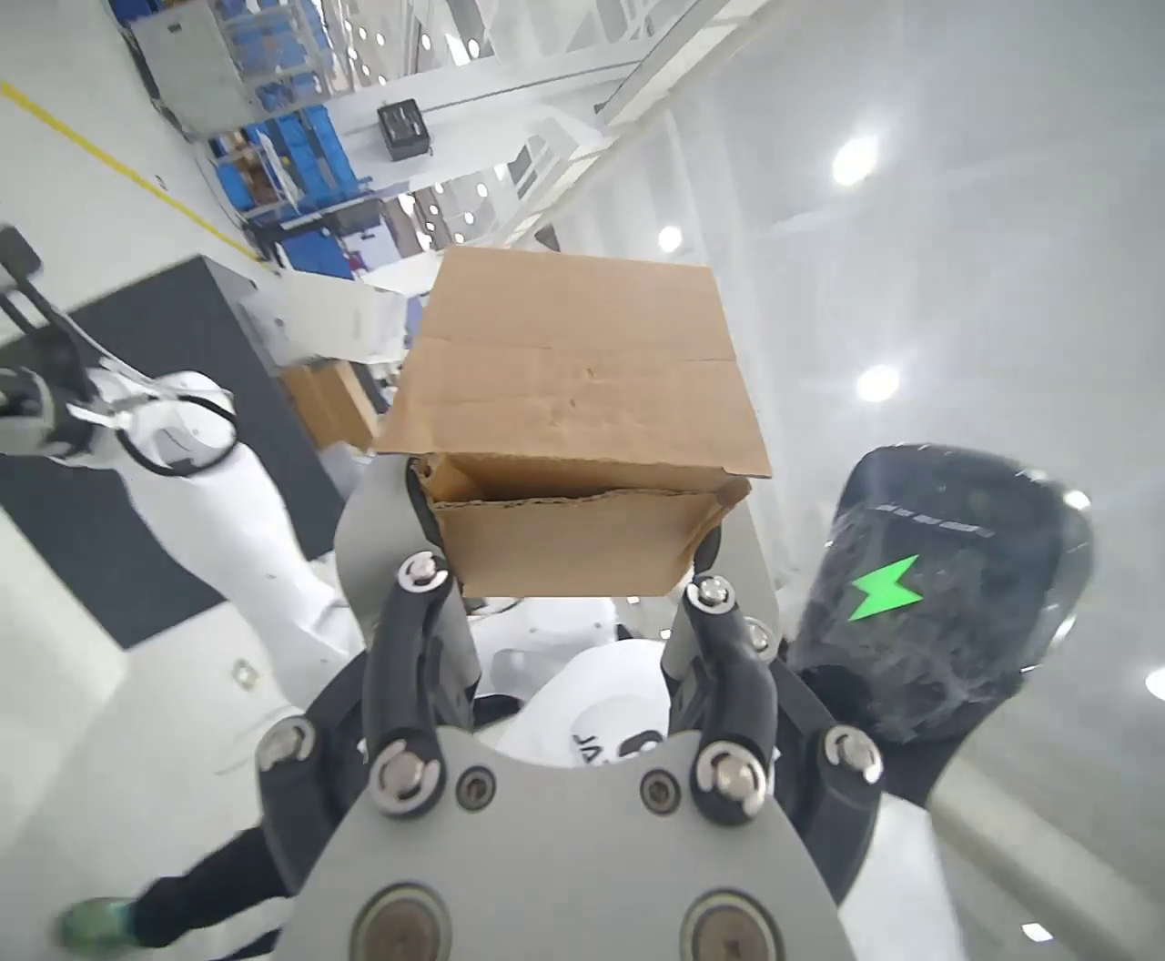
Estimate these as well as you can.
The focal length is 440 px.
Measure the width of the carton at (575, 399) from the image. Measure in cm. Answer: 8.4
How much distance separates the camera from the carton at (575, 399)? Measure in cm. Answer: 9.9
